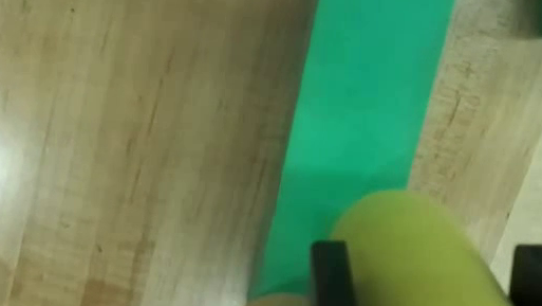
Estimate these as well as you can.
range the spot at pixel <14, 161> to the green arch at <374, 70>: 6.4in.
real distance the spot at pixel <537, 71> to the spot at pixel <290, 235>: 5.0in.
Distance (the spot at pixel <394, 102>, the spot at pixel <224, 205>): 4.4in.
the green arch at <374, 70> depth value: 8.6in.
